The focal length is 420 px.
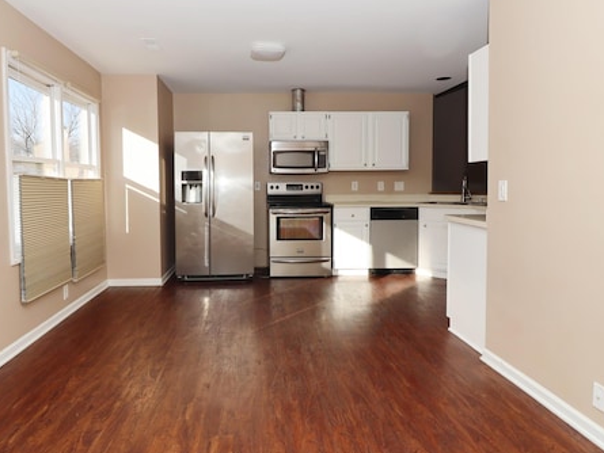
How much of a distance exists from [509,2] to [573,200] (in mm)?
1314

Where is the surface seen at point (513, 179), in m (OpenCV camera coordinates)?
(1.24, -0.28, 2.60)

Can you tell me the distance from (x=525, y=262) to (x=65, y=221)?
3492mm

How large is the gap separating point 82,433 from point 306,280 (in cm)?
356

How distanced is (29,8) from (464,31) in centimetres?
341

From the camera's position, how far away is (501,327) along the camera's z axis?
276 centimetres

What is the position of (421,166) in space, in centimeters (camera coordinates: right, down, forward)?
(168, -87, 613)

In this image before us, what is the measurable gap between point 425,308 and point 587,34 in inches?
106

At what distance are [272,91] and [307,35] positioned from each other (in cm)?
222

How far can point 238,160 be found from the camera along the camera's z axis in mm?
5038

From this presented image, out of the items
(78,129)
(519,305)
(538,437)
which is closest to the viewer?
(538,437)

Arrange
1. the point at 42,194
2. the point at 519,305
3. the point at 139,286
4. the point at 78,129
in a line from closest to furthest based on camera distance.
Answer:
1. the point at 519,305
2. the point at 42,194
3. the point at 78,129
4. the point at 139,286

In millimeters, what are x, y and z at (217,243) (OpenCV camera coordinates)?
(-1048, 205, 5069)

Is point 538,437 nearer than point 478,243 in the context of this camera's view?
Yes

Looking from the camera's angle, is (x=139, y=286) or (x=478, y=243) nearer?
(x=478, y=243)

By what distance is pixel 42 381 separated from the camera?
2.42 meters

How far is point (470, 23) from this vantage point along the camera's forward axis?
3.41 metres

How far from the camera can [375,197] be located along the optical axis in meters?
6.11

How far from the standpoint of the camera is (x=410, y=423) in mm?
2146

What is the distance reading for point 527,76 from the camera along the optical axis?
244cm

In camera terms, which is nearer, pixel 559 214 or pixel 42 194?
pixel 559 214

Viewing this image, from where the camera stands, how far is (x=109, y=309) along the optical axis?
384 cm

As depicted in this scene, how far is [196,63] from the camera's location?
4.17 m
